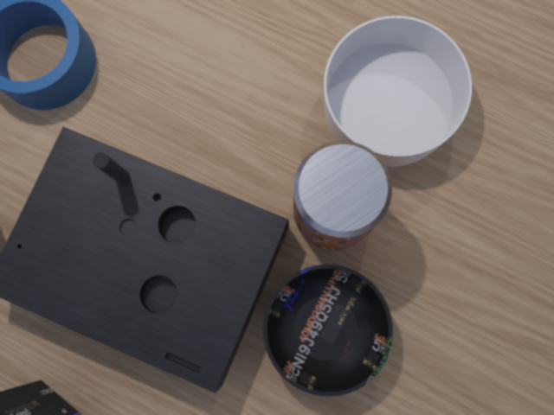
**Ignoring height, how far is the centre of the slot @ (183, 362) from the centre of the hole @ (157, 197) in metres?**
0.137

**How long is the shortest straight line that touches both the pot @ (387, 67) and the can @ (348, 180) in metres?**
0.014

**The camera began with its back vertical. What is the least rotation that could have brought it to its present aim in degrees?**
81

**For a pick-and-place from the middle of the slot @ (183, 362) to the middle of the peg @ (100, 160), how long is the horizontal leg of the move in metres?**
0.162

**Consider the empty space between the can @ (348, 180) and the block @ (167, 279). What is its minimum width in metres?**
0.007

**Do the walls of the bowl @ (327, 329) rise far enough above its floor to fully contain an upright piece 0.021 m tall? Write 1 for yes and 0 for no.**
1

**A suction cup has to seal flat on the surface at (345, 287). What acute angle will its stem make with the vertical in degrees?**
39

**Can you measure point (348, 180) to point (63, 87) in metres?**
0.281

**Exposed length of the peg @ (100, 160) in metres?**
0.061

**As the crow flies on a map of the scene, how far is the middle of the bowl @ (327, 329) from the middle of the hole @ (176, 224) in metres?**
0.152

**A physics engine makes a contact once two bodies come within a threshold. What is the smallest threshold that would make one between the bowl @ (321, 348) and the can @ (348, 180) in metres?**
0.015

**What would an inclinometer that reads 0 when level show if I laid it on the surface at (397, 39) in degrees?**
85

